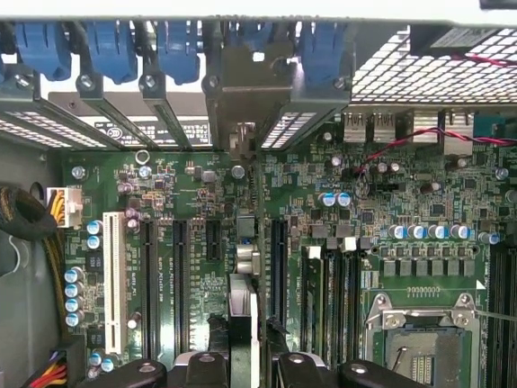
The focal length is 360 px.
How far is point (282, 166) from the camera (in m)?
0.224
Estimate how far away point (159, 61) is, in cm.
10.2
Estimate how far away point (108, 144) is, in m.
0.203
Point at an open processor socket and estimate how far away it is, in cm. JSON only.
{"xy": [418, 347], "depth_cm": 22.8}
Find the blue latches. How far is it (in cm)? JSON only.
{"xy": [180, 44], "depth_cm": 9.9}
